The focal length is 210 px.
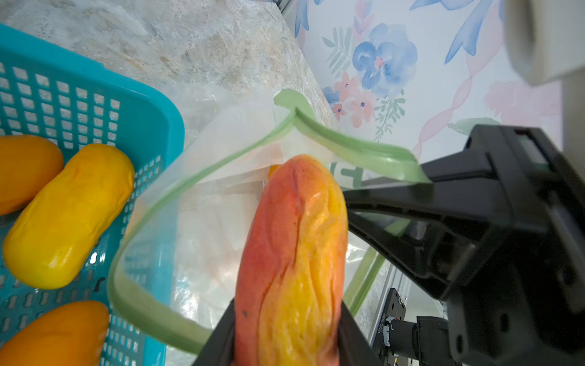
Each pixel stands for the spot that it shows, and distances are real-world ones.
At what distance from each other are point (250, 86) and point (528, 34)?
20.03 inches

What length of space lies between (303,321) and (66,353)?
0.679 feet

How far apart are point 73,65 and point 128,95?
3.5cm

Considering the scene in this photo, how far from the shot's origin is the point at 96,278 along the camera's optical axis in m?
0.200

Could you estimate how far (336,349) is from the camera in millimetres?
64

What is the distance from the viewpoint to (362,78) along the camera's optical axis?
1.871 ft

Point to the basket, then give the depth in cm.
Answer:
(86,90), 16.4 cm

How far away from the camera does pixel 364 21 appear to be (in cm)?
51.4

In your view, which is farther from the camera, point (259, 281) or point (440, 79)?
point (440, 79)

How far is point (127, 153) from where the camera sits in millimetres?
218

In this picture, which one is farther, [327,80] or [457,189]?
[327,80]

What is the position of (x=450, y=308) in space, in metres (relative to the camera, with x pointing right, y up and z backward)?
(0.084, -0.062, -0.114)

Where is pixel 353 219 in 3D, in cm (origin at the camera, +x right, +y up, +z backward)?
(3.7, -2.1, -13.1)

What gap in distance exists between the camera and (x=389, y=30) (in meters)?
0.496

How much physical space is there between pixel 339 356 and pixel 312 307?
1.4 centimetres

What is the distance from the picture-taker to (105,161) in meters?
0.190

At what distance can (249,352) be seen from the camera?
6.1 centimetres
